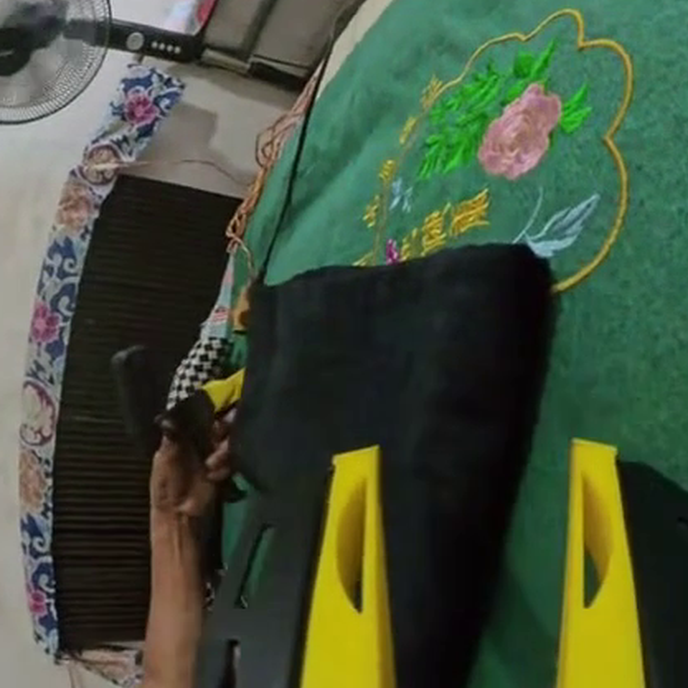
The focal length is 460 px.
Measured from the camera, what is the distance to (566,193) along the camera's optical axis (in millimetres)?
188

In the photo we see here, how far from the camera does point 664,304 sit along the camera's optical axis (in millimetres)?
131

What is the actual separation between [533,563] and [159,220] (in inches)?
55.13

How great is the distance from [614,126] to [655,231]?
0.06m

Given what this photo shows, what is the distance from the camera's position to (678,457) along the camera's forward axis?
0.11 meters

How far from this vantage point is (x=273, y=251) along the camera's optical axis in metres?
0.79

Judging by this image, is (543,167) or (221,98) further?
(221,98)

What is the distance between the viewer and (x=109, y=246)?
1276mm

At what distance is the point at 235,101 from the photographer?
1.58m

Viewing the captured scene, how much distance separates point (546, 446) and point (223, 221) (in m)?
1.38

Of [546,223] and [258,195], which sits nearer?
[546,223]

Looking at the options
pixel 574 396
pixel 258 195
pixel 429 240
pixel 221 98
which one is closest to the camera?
pixel 574 396

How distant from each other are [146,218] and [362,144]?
101.9 cm

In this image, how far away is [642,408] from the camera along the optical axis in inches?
5.13

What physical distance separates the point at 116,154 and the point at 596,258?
4.894 feet

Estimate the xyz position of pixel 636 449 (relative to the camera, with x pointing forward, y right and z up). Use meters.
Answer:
(0.129, 0.095, -0.032)

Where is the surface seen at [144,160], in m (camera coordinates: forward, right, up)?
(1.389, -0.629, 0.572)

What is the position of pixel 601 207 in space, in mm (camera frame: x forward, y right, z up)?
(167, 98, 60)

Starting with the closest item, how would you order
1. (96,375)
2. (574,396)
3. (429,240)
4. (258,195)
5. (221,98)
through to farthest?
1. (574,396)
2. (429,240)
3. (258,195)
4. (96,375)
5. (221,98)

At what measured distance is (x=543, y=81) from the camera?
8.66 inches

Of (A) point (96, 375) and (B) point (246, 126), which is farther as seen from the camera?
(B) point (246, 126)

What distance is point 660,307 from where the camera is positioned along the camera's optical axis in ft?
0.43

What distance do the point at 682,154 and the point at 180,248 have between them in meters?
1.37
